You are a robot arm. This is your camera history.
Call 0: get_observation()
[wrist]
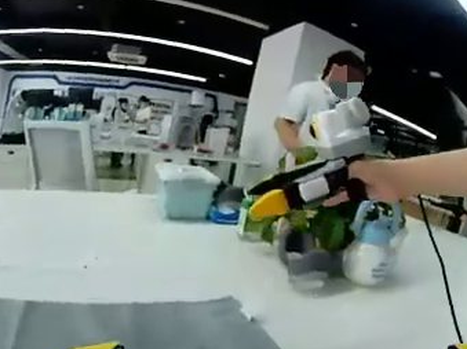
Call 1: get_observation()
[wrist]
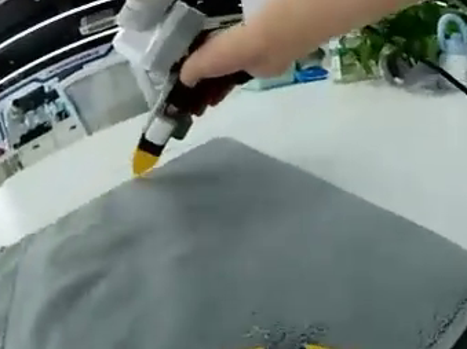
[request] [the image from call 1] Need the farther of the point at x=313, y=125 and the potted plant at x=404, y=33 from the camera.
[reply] The potted plant at x=404, y=33 is farther.
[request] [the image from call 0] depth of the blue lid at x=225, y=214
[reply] Estimated at 0.89 metres.
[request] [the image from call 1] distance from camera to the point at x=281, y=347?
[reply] About 0.10 metres.
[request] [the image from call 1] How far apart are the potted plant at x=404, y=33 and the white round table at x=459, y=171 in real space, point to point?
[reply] About 0.56 metres apart.
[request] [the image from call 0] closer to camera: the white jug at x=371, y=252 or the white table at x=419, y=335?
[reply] The white table is the nearer one.
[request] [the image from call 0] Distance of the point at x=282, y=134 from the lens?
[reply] About 1.65 metres from the camera.
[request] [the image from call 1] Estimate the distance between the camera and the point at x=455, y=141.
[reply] I'd estimate 0.28 metres.
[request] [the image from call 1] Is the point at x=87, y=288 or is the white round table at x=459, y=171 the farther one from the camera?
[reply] Probably the white round table at x=459, y=171.
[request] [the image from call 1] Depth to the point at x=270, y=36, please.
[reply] I'd say 0.20 metres.
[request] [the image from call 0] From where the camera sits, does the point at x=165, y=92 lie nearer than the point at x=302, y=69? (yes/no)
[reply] no
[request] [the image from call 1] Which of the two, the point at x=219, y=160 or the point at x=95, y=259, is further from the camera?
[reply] I think the point at x=219, y=160.
